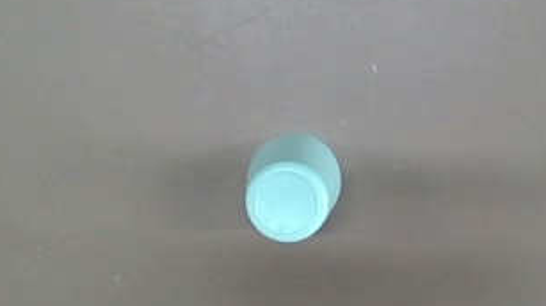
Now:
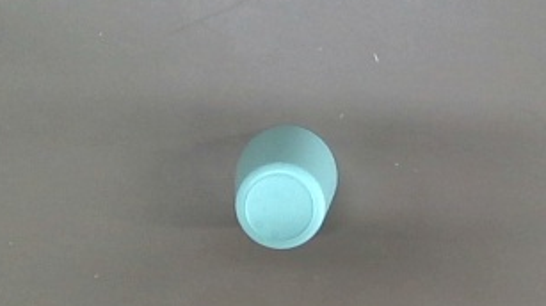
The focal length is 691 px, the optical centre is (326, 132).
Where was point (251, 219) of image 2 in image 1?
[260, 214]
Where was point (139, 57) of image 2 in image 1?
[157, 72]
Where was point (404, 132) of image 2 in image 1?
[402, 137]
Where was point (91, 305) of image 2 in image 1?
[113, 305]
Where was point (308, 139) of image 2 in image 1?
[313, 143]
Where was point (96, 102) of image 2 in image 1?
[118, 114]
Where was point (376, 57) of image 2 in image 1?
[374, 68]
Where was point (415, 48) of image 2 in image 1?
[410, 59]
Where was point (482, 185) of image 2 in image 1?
[477, 186]
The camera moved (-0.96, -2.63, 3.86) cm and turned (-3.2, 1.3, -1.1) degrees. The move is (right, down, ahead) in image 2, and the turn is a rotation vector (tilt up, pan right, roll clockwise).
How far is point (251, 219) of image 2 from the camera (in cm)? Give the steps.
In image 1: (260, 214)
Lens distortion: small
Corrected for the turn = (260, 214) rotated by (3.2, -1.3, 1.1) degrees = (243, 174)
Shift in y = 174 - 219 = -45 px
Pixels from centre = 174 - 132 = 42 px
Depth = (focal length * move down - pixels from centre * move ahead) / shift = (691 * (-2.63) - 42 * 3.86) / (-45) = (-1817.33 - 162.12) / (-45) = -1979.45 / (-45) = 44.0 cm
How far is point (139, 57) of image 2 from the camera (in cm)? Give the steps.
In image 1: (157, 72)
Lens distortion: small
Corrected for the turn = (157, 72) rotated by (3.2, -1.3, 1.1) degrees = (141, 29)
Shift in y = 29 - 57 = -28 px
Pixels from centre = 29 - 132 = -103 px
Depth = (focal length * move down - pixels from centre * move ahead) / shift = (691 * (-2.63) - (-103) * 3.86) / (-28) = (-1817.33 - (-397.58)) / (-28) = -1419.75 / (-28) = 50.7 cm
